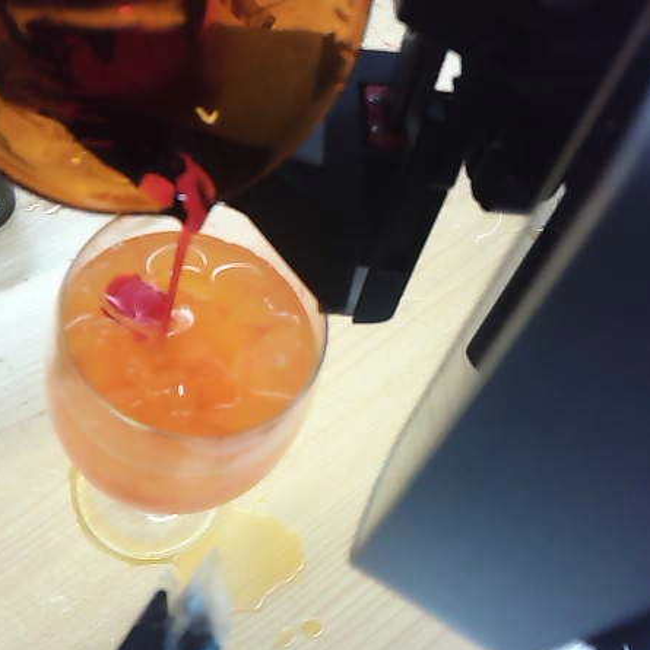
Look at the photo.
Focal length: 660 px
A person stands in front of the camera, facing it. Which of their hands, left or right, is nearer to the amber measuring cup near x=124, y=88?
right
If this picture were projected onto a translucent screen, which side would the goblet near x=183, y=380 be on for someone watching from behind it: right or left?
right
If a cord tied at the lens exactly reached the goblet near x=183, y=380, would it be too short for the amber measuring cup near x=124, y=88?
no
